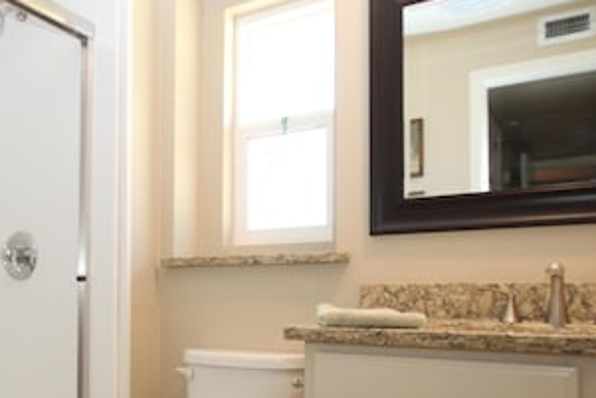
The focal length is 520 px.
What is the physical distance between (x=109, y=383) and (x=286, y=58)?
1343mm

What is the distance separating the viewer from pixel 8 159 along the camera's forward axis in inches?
77.2

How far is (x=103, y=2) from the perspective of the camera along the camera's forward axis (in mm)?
1916

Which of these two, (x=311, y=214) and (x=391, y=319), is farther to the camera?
(x=311, y=214)

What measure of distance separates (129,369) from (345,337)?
937 mm

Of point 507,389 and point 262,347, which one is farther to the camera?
point 262,347

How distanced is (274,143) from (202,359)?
2.81ft

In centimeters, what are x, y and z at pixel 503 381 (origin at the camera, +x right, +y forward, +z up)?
(36, 97, -33)

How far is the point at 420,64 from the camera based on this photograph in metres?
1.69

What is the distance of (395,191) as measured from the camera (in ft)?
5.34

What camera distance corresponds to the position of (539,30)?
1.60 metres

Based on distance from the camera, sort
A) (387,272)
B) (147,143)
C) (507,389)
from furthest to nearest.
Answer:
(147,143) → (387,272) → (507,389)

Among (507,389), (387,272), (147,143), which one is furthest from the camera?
(147,143)

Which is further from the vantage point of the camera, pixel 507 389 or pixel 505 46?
pixel 505 46

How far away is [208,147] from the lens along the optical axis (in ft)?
6.71

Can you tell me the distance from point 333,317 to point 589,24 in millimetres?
1025

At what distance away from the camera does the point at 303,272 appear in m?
1.70

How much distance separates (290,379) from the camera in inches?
58.3

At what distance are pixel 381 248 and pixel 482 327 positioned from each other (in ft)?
1.43

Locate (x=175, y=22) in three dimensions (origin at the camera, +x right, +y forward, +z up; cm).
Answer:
(-47, 202, 63)

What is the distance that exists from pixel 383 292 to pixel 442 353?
0.55 meters

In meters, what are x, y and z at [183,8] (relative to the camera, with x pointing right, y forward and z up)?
(-0.45, 2.07, 0.69)

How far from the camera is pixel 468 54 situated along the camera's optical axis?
166 centimetres
